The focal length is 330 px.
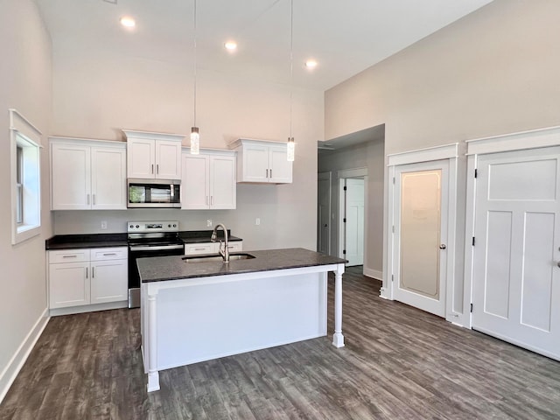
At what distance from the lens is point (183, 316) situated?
9.66 ft

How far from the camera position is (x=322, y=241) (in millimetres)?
7996

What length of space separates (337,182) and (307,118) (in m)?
1.75

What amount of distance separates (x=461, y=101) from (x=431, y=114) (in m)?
0.42

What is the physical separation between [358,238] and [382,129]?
289cm

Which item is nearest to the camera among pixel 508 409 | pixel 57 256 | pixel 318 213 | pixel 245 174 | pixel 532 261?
pixel 508 409

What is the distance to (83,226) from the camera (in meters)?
4.70

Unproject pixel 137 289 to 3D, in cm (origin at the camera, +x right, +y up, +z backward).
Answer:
(-196, -109, -450)

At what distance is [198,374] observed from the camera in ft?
9.25

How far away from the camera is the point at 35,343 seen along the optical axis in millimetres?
3371

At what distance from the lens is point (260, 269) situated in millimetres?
2900

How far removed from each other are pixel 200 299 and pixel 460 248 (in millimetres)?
3097

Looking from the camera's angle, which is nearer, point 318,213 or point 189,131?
point 189,131

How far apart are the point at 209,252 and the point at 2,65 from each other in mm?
3164

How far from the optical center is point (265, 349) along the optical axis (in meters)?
3.29

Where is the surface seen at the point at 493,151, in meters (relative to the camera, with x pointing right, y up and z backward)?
(2.30, 0.63, -3.53)

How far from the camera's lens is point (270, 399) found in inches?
97.1

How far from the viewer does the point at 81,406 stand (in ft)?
7.73

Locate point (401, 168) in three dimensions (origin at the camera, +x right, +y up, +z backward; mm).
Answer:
(1770, 607, -4781)

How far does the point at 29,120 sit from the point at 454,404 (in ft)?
15.1

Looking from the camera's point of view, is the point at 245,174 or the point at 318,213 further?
the point at 318,213

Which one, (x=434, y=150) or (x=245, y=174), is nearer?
(x=434, y=150)

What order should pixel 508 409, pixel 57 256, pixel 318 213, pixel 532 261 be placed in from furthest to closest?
pixel 318 213 → pixel 57 256 → pixel 532 261 → pixel 508 409
